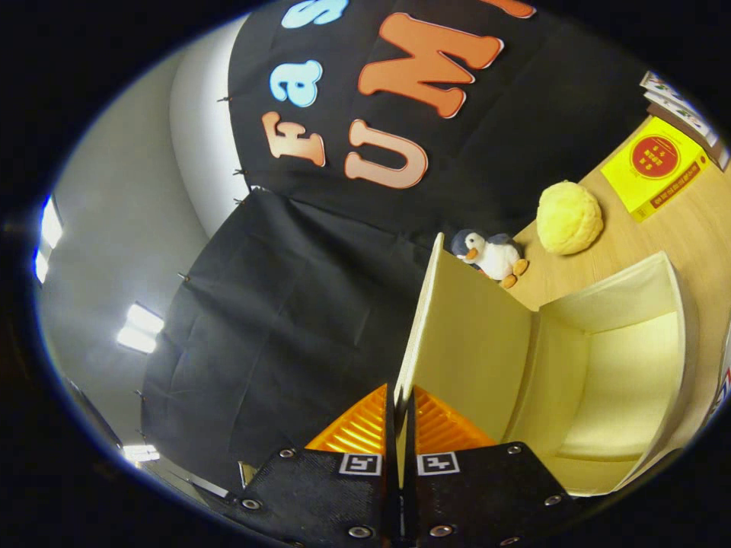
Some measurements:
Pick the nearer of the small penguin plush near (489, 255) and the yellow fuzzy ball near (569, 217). yellow fuzzy ball
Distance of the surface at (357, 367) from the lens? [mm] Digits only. 964
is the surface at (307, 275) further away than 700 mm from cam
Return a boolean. True
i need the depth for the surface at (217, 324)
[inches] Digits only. 37.3
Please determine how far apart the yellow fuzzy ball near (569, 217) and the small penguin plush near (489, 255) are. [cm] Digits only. 28.2
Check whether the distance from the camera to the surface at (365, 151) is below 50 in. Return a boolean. True
